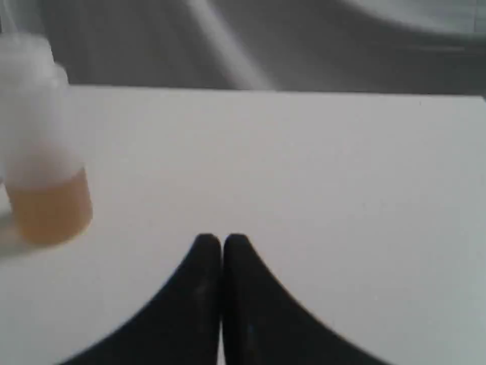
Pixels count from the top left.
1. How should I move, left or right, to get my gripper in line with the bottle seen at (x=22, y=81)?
It's left for the bottle seen at (x=22, y=81).
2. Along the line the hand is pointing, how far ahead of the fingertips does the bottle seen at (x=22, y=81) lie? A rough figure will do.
The bottle seen at (x=22, y=81): 0.23 meters.
